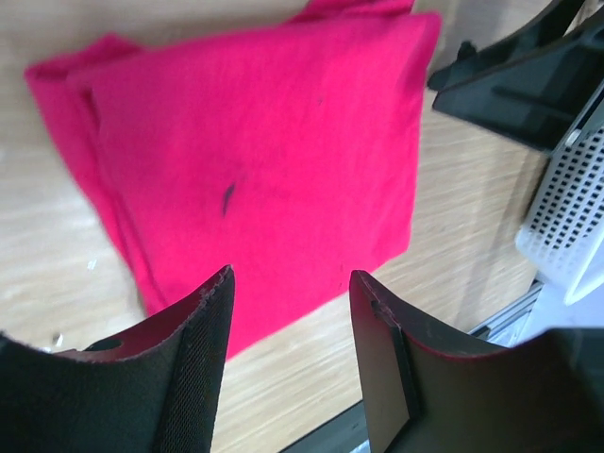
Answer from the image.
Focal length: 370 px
1. Which is further off, the point at (278, 62) or the point at (205, 310)? Answer in JSON.
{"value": "point at (278, 62)"}
2. Which is farther away in this picture, the point at (487, 93) or the point at (176, 404)? Answer in JSON.
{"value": "point at (487, 93)"}
3. What depth would a depth sensor at the camera report for the point at (444, 219)? [millimeters] A rough figure will do. Answer in JSON.
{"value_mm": 417}
4. So how far away from us is the point at (420, 332) in this picture? [millimeters] A rough figure will do. Answer in JSON.
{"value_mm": 81}
5. What is the depth value of the point at (197, 281)? [millimeters] A rough figure will do. Answer in JSON.
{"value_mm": 226}
